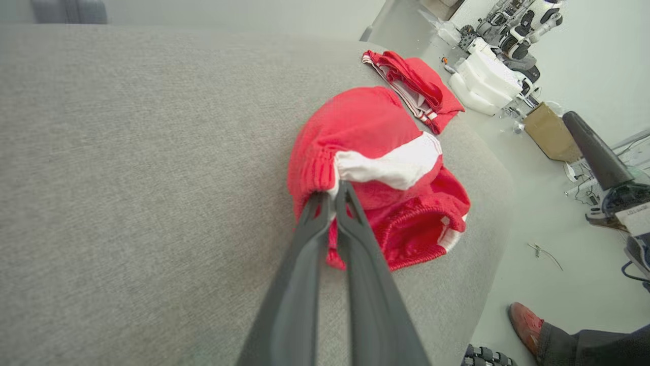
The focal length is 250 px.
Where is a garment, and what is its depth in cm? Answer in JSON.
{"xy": [414, 80], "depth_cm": 42.3}
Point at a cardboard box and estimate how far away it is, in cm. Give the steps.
Pixel: (547, 130)
Opposite edges: (532, 111), (574, 161)
Span in pixels = sqrt((574 - 532)^2 + (161 - 111)^2) = 65 px
True span: about 50.4 cm
Depth = focal length * true span / span in pixels = 250 * 50.4 / 65 = 193.8 cm
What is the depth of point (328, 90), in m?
0.341
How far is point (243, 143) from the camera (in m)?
0.222
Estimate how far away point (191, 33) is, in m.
0.300
